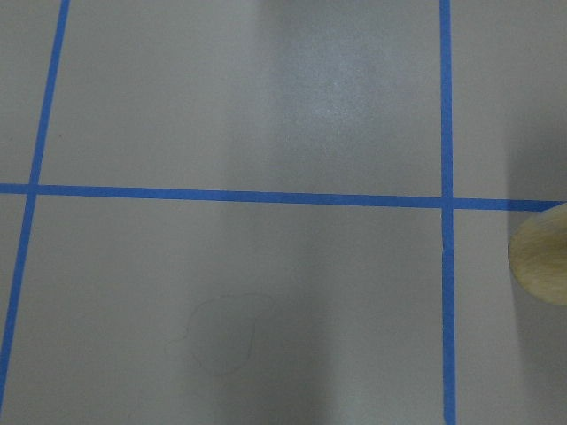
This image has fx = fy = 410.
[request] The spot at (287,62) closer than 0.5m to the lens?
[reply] yes
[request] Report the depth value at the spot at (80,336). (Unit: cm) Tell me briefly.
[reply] From the lens, the spot at (80,336) is about 37.9cm away.
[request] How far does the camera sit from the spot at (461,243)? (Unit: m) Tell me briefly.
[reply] The spot at (461,243) has a depth from the camera of 0.361m.
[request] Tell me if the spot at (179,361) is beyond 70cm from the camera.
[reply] no
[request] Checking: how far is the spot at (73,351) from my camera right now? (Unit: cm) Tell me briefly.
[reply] The camera is separated from the spot at (73,351) by 37.7cm.
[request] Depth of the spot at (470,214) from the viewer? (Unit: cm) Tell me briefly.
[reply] The distance between the lens and the spot at (470,214) is 36.5cm.
